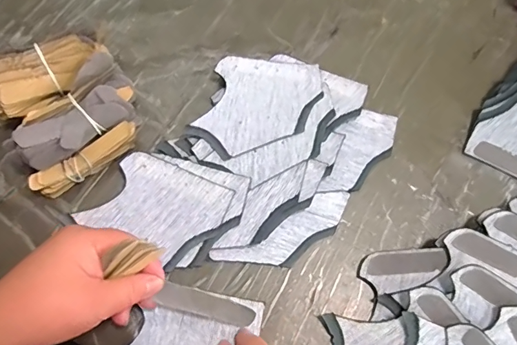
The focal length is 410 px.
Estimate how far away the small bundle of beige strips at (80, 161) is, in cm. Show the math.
Opposite edges: (30, 190), (136, 127)
True size ≈ 11.2 cm
Apparent size = √((136 − 30)² + (190 − 127)²) = 123 px
Distance = focal length × true size / apparent size = 410 × 11.2 / 123 = 37.3 cm
